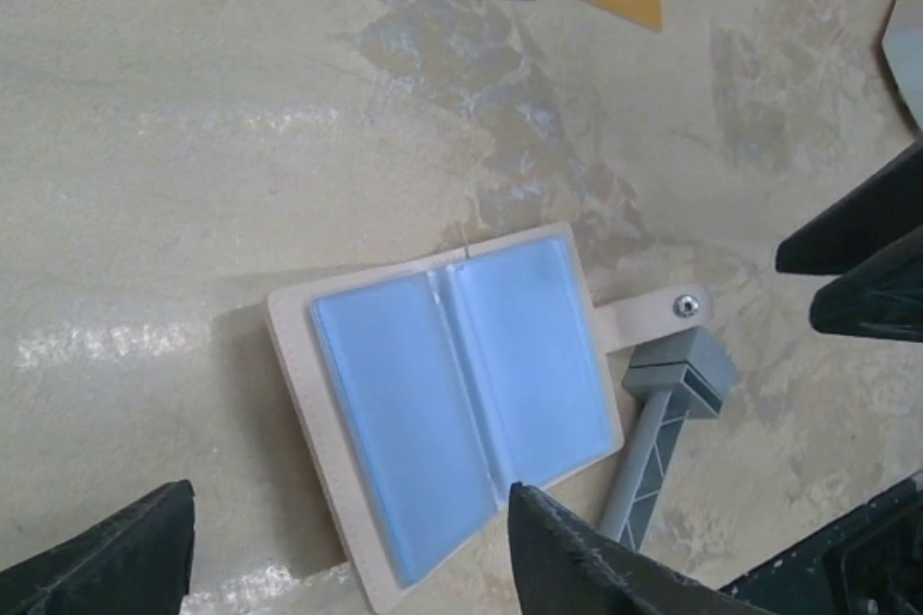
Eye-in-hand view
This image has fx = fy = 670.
How far to the left or right of where the gripper is pointing is the gold card seen at column 643, row 7?
0.141 meters to the right, more or less.
The gold card seen at column 643, row 7: how far in front of the fingers, along the direction the hand points?
Approximately 0.285 meters.
